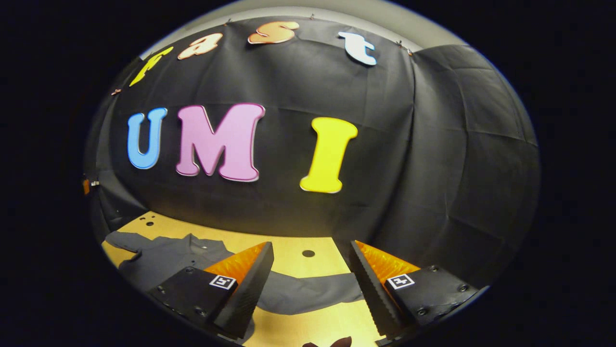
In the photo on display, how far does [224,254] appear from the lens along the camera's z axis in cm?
44.5

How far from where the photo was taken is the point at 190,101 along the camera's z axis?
1.311 feet

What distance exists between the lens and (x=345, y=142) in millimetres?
538

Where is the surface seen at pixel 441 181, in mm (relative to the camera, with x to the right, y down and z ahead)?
(482, 17, 408)

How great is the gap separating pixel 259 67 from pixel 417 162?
0.76 metres

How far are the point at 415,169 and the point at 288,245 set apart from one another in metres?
0.64

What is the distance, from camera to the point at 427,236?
16.11 inches

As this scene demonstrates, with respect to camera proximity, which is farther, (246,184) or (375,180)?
(375,180)

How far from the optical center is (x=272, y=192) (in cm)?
56.5

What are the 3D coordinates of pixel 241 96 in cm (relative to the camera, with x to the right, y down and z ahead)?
(-23.9, -32.8, 44.3)

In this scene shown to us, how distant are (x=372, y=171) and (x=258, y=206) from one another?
1.611ft

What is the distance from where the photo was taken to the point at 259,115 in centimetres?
47.0

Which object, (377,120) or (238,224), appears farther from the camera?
(238,224)

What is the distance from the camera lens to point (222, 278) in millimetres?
61

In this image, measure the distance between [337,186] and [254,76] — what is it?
0.58m

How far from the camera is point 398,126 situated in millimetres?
559

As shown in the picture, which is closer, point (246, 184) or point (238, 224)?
point (246, 184)

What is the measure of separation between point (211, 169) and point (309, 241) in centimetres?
53.5

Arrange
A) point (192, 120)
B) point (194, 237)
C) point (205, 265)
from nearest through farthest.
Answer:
point (205, 265) → point (192, 120) → point (194, 237)

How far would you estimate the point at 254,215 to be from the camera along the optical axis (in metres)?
0.60

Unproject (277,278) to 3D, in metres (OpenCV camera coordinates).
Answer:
(-0.098, 0.363, 0.385)

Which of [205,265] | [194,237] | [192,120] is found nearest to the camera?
[205,265]

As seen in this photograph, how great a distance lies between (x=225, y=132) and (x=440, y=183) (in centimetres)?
79.6
